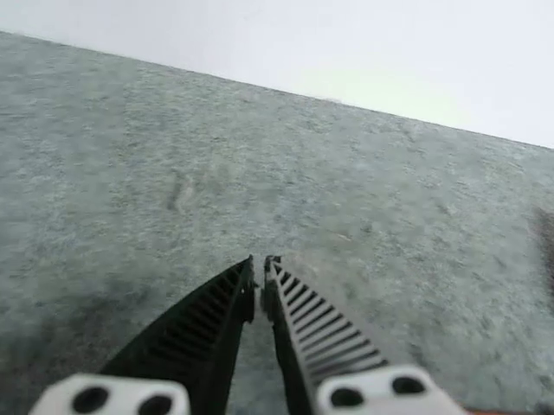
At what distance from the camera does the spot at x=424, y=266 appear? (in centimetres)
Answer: about 27.3 centimetres
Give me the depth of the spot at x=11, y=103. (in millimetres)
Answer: about 328 millimetres
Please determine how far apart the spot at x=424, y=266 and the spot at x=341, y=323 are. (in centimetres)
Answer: about 19.7 centimetres
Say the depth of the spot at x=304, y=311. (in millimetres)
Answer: about 103 millimetres
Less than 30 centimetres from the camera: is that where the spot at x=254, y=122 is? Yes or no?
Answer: no
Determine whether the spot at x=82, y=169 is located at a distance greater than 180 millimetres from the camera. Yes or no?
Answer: yes
